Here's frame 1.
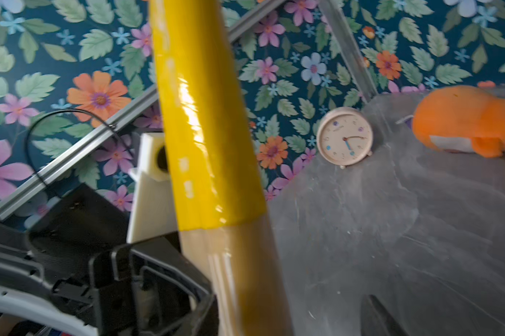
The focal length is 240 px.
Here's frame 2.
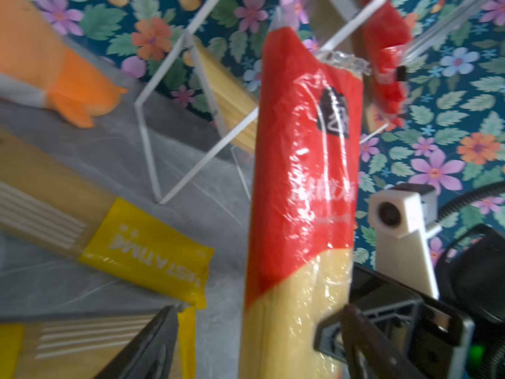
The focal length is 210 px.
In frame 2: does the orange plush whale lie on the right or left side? Left
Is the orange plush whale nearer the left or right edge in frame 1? Right
